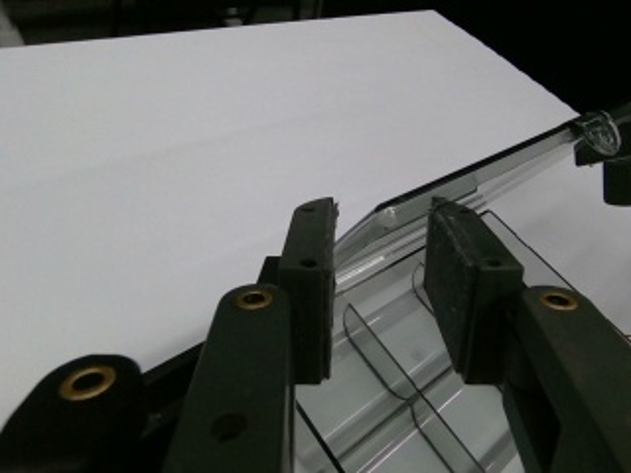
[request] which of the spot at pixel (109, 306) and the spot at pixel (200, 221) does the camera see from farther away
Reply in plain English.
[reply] My answer is the spot at pixel (200, 221).
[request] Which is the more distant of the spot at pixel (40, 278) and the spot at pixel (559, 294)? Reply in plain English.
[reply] The spot at pixel (40, 278) is the more distant one.
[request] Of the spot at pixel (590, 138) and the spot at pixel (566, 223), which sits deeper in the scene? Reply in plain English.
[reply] It's the spot at pixel (566, 223).
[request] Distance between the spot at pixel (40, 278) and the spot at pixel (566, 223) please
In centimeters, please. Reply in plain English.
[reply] My estimate is 38.9 centimeters.
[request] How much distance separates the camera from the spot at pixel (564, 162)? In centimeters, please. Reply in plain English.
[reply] Somewhere near 42.1 centimeters.
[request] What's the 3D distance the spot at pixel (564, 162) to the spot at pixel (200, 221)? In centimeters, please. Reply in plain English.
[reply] Straight line: 36.5 centimeters.
